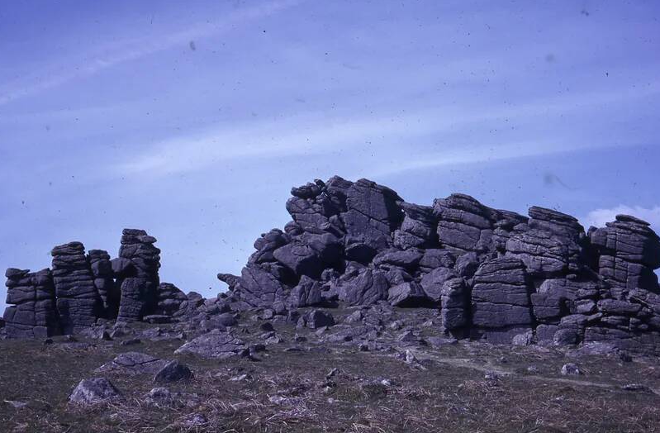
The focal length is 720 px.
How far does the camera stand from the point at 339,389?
18.0 metres

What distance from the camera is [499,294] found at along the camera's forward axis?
39.3 m

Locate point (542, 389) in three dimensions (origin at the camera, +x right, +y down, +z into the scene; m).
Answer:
(5.66, 4.62, 19.40)

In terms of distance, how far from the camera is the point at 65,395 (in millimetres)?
16818

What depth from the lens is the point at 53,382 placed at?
750 inches

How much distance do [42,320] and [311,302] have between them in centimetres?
1988

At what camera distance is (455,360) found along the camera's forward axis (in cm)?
2861

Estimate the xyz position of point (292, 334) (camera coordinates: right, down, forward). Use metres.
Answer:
(-2.09, 6.47, 39.40)

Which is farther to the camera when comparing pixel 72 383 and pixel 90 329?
pixel 90 329

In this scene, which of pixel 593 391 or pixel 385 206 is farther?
pixel 385 206

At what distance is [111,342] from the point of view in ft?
115

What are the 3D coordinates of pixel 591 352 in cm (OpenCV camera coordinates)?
(1121, 584, 3128)

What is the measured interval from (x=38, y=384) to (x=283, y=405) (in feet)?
22.9

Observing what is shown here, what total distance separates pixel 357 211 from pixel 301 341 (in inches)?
1195

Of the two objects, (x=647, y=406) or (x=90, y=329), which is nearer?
(x=647, y=406)

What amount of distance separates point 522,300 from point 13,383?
27.7 metres

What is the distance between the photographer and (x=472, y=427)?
14.9 m

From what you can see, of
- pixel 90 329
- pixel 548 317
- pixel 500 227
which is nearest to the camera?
pixel 548 317

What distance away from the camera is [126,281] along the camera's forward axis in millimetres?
54041

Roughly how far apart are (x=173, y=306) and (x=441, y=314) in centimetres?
2355

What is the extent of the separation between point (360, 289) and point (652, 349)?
70.3 ft

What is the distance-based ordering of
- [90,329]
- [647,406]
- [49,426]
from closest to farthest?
1. [49,426]
2. [647,406]
3. [90,329]

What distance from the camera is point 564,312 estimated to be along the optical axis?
3856 centimetres
